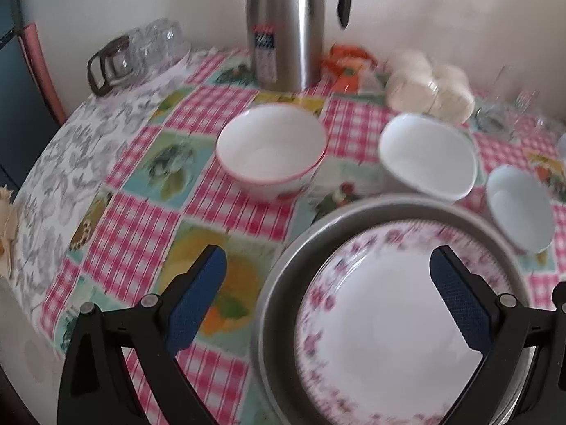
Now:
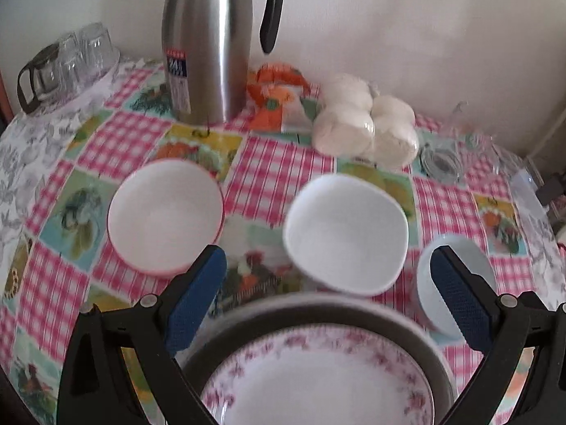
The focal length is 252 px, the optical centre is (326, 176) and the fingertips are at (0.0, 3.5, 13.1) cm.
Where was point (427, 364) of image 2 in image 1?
[504, 266]
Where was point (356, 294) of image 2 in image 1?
[441, 198]
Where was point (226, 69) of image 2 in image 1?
[306, 44]
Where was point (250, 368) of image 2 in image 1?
[353, 265]
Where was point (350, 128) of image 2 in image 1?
[418, 85]
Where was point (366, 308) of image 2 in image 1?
[450, 209]
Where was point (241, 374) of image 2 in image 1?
[345, 272]
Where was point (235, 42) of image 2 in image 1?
[313, 21]
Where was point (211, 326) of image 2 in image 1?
[322, 220]
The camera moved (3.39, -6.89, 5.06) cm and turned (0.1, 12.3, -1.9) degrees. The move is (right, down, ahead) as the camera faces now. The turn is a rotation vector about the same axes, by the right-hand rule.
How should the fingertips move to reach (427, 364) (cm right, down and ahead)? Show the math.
In image 1: (504, 266)
Lens distortion: too large to triangulate
Estimated depth ≈ 15.3 cm
Right of the camera ≈ 8.3 cm
Down from the camera ≈ 15.5 cm
Offset = (right, down, depth) − fingertips = (8.3, 15.5, 15.3) − (0.0, 3.5, 13.1) = (8.3, 12.0, 2.2) cm
Would closing now pinch that exact spot? no
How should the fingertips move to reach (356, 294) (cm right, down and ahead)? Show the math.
In image 1: (441, 198)
Lens distortion: too large to triangulate
Estimated depth ≈ 17.8 cm
Right of the camera ≈ 2.3 cm
Down from the camera ≈ 9.1 cm
Offset = (right, down, depth) − fingertips = (2.3, 9.1, 17.8) − (0.0, 3.5, 13.1) = (2.3, 5.6, 4.7) cm
Would closing now pinch that exact spot? no
